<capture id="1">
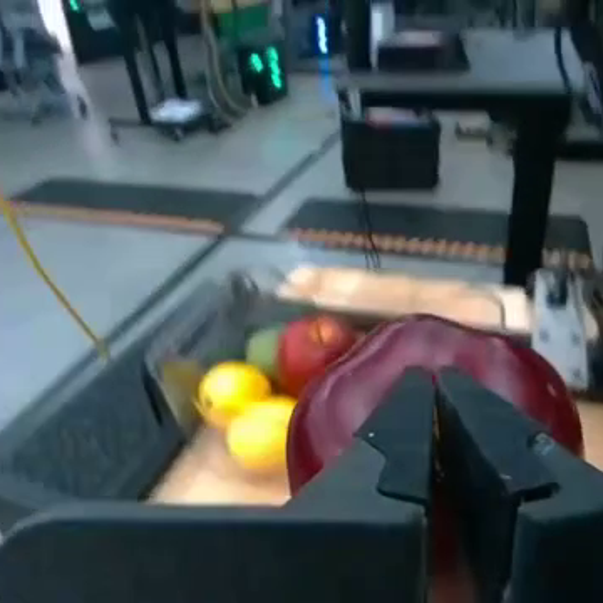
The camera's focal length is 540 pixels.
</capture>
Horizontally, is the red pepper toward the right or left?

right

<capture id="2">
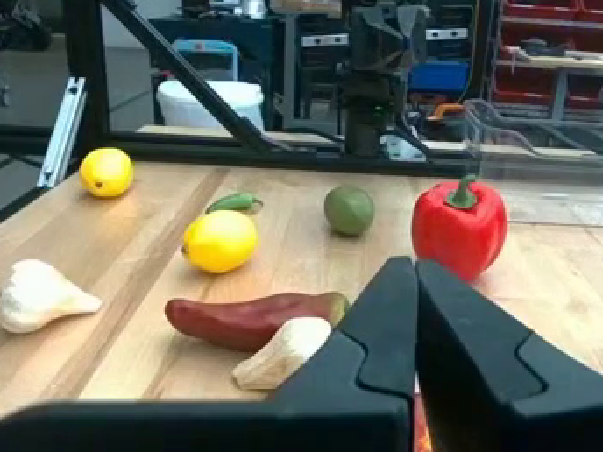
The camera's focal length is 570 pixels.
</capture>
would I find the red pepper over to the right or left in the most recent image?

right

